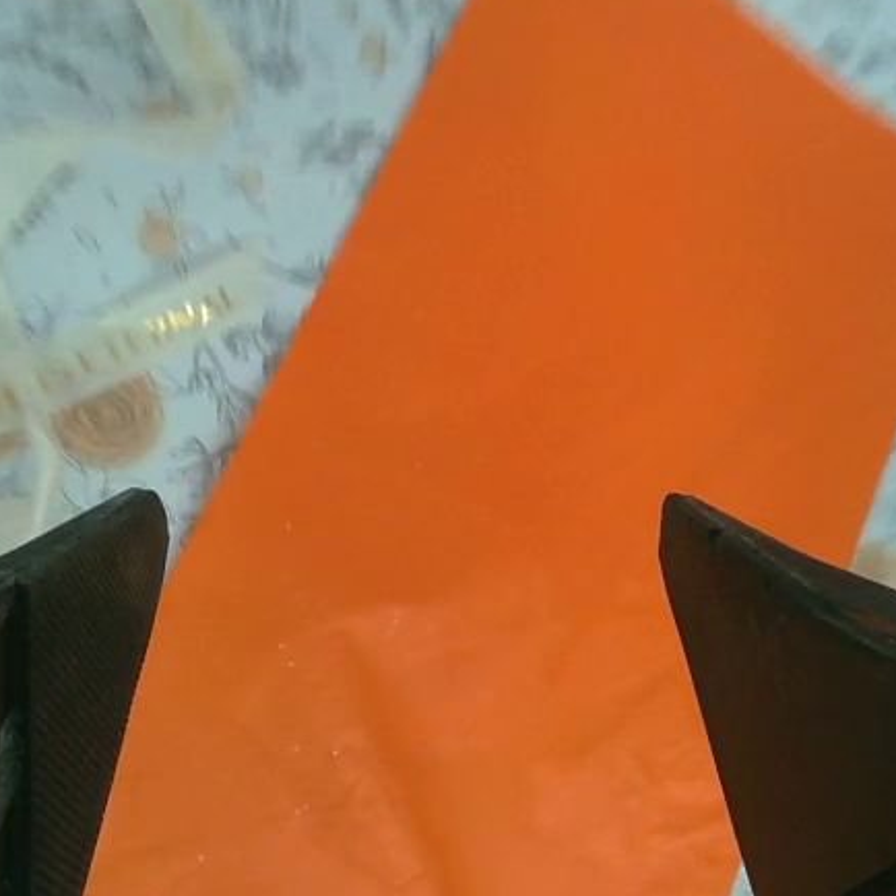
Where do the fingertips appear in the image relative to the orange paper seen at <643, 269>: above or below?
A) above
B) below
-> B
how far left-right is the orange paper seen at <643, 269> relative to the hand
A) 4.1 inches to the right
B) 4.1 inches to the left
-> A
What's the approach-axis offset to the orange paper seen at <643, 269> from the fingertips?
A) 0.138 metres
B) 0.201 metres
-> B
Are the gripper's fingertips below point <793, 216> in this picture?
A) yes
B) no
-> A
